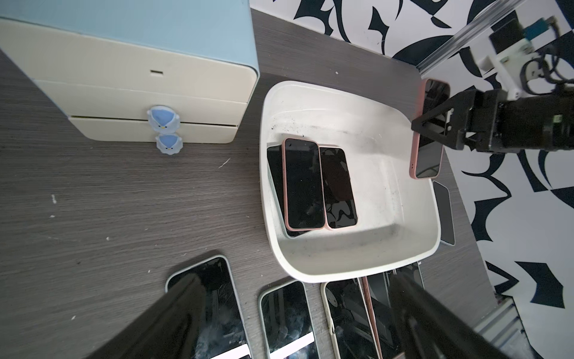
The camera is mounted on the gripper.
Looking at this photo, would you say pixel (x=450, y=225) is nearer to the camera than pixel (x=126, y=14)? No
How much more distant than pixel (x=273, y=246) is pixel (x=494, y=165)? 13.5 in
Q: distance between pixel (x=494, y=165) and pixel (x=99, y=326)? 34.9 in
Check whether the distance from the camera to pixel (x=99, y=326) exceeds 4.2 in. Yes
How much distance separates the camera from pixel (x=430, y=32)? 24.0 in
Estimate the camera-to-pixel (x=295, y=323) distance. 11.4 in
